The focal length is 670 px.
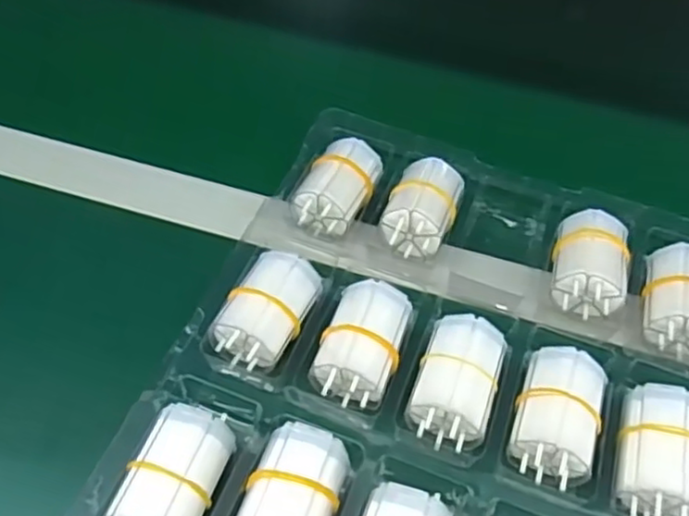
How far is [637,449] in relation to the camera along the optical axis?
0.31 metres

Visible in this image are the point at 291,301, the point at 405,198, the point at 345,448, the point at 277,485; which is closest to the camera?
the point at 277,485

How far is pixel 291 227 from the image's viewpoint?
15.94 inches

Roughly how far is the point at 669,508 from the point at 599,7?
5.567 ft

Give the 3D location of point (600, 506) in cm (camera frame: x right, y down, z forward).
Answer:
(11.8, 11.5, 31.0)

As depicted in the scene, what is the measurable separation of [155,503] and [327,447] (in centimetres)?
7.6

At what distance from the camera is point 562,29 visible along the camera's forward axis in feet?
5.61

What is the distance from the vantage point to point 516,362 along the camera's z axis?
0.34 m

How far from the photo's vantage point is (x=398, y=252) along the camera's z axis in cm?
39.7

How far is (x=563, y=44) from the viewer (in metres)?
1.74

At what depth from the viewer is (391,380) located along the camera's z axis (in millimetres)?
337

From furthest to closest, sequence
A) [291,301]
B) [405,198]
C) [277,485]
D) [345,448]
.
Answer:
[405,198] > [291,301] > [345,448] > [277,485]

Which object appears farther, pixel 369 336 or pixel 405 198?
pixel 405 198

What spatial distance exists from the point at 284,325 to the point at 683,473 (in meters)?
0.20

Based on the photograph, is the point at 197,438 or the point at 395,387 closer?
the point at 197,438

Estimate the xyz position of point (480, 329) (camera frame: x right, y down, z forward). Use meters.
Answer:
(0.069, 0.037, 0.341)

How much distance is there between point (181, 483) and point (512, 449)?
156 mm

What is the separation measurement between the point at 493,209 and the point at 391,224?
86 millimetres

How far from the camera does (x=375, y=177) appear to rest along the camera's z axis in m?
0.42

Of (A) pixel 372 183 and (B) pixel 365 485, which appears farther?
(A) pixel 372 183

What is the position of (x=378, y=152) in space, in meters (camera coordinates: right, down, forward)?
(0.022, -0.069, 0.431)

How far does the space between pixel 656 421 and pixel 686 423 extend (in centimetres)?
1.4

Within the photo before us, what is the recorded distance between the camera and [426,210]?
0.38 m
